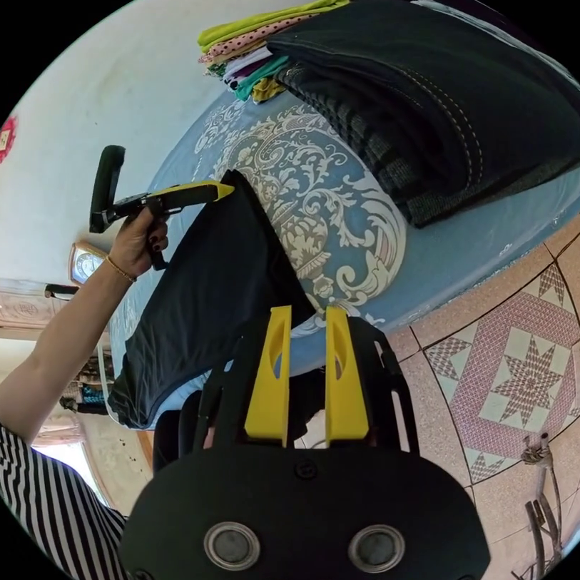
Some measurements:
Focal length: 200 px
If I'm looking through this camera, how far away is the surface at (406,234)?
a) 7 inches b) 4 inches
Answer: a)
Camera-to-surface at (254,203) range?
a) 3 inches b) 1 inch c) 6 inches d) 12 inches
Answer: d)
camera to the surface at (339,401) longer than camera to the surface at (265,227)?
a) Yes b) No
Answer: b)
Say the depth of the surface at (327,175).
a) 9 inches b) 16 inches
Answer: a)
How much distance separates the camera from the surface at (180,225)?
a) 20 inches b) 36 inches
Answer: a)
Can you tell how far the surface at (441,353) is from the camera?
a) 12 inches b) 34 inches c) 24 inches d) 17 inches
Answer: c)
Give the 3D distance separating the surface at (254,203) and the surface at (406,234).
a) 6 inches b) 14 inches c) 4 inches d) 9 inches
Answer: d)
